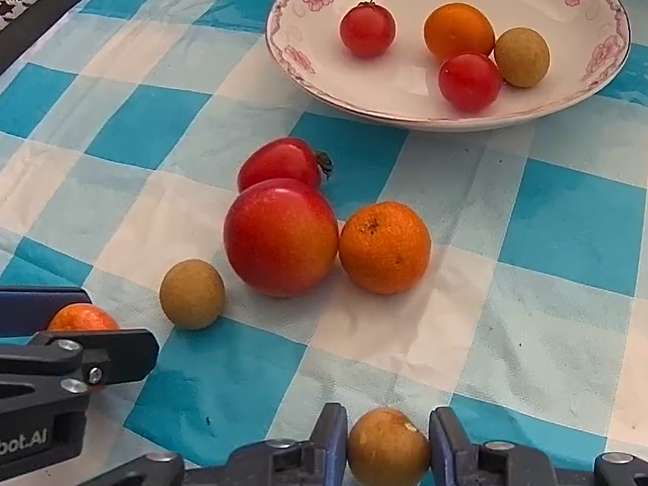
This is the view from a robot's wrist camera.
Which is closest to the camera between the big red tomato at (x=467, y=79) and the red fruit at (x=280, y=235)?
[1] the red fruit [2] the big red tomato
[1]
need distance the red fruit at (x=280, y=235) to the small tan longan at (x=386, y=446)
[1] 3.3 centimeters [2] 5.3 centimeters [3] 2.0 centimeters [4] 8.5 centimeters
[4]
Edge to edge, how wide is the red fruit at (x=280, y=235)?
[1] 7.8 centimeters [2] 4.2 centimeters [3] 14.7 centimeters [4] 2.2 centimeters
[2]
